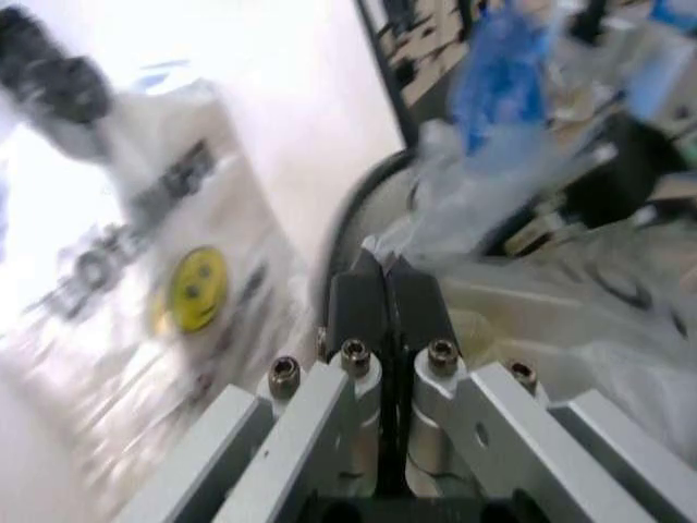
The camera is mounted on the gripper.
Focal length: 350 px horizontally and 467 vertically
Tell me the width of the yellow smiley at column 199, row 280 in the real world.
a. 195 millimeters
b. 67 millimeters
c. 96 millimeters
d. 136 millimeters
b.
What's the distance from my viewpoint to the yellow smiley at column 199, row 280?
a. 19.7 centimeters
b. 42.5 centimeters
b.
